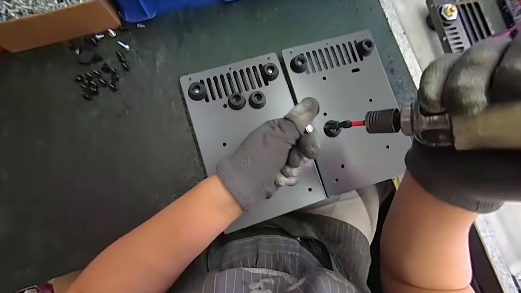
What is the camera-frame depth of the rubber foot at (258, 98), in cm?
32.8
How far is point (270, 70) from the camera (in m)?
0.328
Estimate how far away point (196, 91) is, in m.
0.317
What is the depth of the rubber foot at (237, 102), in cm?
32.7
